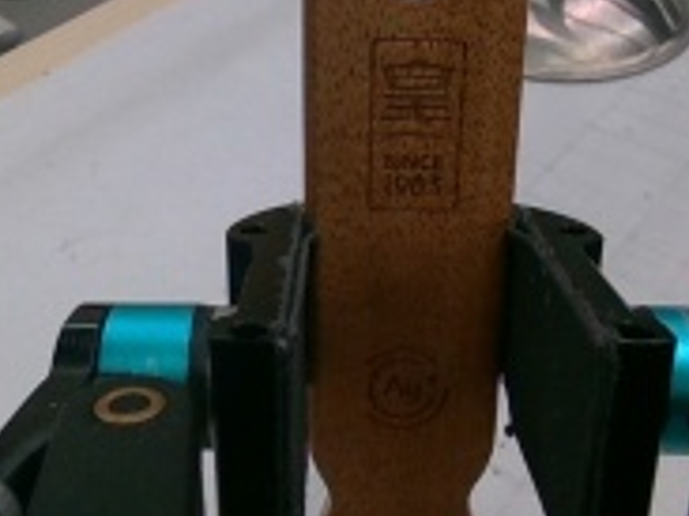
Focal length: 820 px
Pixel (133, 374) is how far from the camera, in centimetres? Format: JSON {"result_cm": 7.8}
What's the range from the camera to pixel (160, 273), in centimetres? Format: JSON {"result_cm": 32.8}
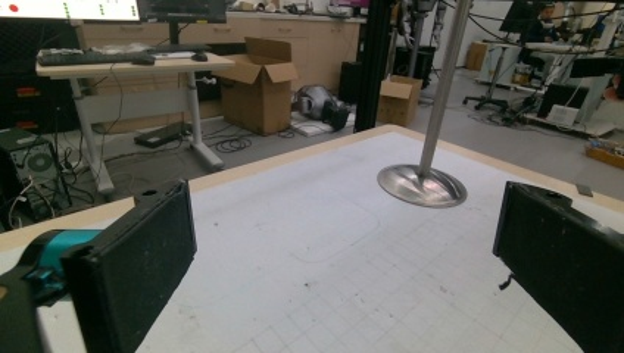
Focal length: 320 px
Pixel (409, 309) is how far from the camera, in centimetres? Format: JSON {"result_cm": 31.3}
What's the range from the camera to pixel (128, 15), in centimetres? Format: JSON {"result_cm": 152.5}
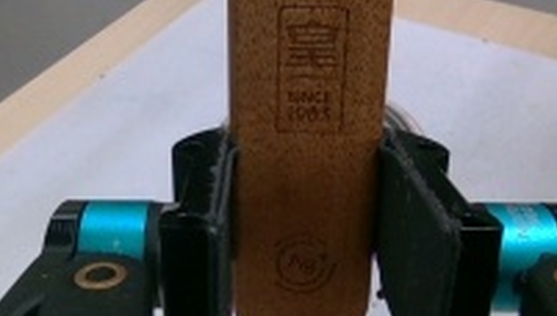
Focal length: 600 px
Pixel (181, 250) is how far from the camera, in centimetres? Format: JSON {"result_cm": 7.2}
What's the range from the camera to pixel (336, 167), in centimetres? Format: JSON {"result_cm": 9.6}
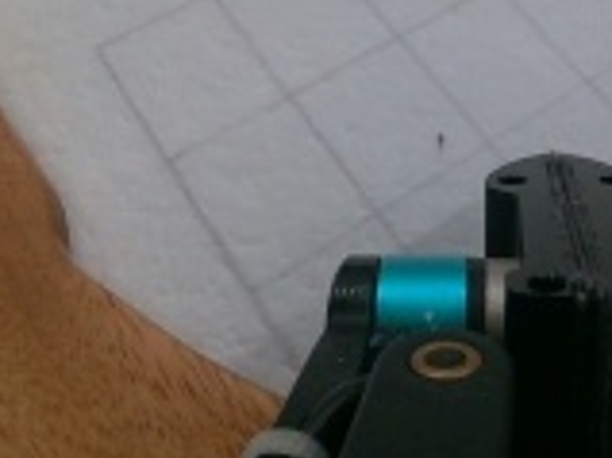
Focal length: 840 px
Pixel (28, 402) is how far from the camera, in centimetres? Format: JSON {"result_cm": 10.9}
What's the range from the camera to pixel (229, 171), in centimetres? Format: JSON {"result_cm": 12.3}
